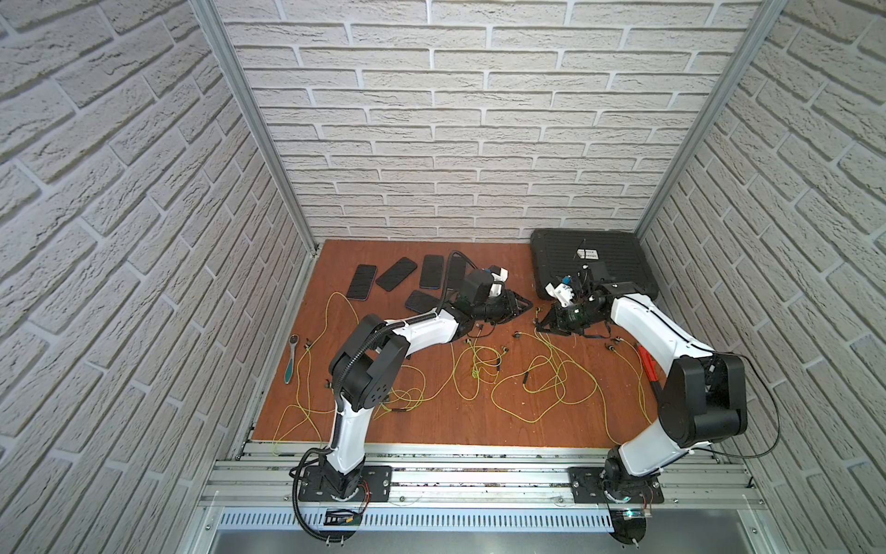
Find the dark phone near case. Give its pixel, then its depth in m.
(456, 266), 1.186 m
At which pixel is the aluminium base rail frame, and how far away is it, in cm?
(446, 497), 74.8 cm
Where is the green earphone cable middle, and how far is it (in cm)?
(477, 363), 93.0 cm
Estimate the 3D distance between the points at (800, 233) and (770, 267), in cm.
8.8
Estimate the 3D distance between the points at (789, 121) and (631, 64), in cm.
34.7
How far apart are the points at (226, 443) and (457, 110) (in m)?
1.028
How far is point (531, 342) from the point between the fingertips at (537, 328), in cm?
12.6
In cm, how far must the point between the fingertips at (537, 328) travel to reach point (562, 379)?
16.9
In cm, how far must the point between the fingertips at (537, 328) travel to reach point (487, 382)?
20.1
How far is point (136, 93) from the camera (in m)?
0.562
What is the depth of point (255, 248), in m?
0.919
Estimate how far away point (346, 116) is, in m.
0.904
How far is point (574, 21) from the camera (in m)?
0.733
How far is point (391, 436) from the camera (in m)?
0.827
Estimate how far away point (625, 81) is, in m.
0.835
